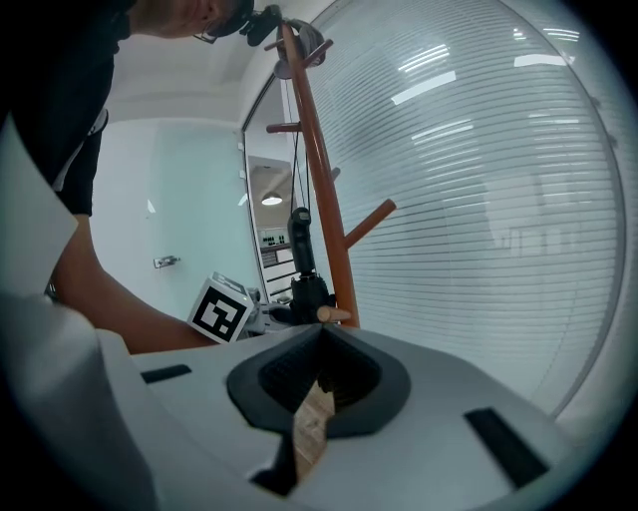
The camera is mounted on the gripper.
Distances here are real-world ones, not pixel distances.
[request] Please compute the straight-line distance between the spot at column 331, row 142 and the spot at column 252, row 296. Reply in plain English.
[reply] I'd say 24 inches.
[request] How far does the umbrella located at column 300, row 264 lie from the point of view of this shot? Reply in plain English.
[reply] It's roughly 9 inches from the lens.
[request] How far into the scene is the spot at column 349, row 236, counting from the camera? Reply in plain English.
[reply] It's about 8 inches away.
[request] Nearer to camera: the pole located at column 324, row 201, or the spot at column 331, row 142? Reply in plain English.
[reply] Looks like the pole located at column 324, row 201.
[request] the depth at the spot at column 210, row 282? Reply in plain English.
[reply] Depth: 6 inches.
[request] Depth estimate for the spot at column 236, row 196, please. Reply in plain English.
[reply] Somewhere near 50 inches.
